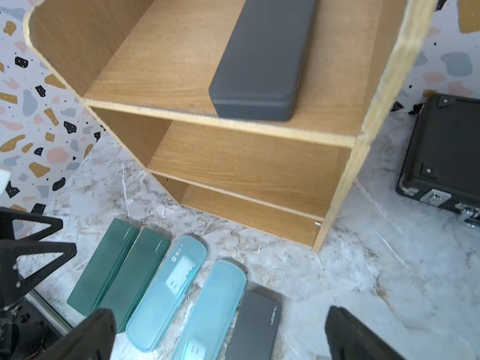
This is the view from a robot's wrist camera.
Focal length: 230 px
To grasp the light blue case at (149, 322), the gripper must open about 7.6 cm.
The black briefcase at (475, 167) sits 37.3 cm from the camera.
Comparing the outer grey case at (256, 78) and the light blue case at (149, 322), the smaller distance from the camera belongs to the outer grey case.
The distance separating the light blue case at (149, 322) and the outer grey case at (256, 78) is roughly 44.9 cm.
